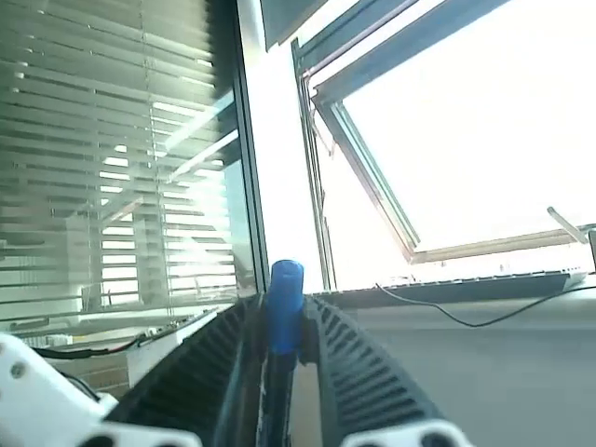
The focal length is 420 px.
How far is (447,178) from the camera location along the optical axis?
0.900 m

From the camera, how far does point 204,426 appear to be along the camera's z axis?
0.253 ft

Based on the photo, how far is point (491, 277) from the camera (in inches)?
18.04

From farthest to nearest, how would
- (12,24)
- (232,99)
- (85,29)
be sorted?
1. (232,99)
2. (85,29)
3. (12,24)

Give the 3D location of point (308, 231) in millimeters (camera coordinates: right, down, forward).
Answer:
(0, 16, 874)

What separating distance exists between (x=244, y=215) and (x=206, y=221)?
0.074m

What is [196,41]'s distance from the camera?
2.724 feet

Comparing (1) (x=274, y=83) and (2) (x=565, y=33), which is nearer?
(2) (x=565, y=33)

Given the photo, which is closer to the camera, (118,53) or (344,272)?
(118,53)

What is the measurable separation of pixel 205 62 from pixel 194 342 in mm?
831

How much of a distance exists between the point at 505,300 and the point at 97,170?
0.623 meters

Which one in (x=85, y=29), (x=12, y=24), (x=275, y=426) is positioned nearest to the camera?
(x=275, y=426)

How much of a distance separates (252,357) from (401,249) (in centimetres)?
94.0

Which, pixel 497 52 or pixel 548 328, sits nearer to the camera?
pixel 548 328

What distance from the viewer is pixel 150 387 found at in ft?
0.282

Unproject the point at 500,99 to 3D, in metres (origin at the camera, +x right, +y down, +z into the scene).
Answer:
(0.351, -0.228, 0.772)

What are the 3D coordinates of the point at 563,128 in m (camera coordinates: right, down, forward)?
(0.433, -0.163, 0.716)

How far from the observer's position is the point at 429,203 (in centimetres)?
95.4

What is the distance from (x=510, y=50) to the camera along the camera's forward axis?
2.419ft

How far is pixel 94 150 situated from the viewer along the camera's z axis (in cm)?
68.5

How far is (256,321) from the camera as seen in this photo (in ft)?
0.367

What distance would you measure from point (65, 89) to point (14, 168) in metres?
0.152

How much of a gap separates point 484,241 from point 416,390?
851 millimetres
